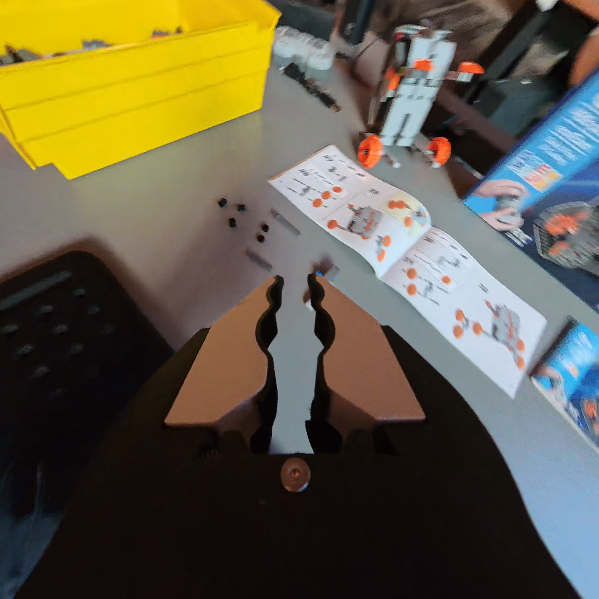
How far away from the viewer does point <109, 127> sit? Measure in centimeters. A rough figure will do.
It's roughly 25 centimeters from the lens.
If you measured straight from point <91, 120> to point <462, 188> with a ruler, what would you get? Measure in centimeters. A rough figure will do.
~47 centimeters
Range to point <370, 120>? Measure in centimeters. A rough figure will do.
Roughly 38 centimeters.
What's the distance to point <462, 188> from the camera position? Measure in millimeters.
It's about 387 millimeters away.
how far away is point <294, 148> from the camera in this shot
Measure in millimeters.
Roughly 352 millimeters.
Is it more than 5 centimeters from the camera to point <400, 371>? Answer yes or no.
yes
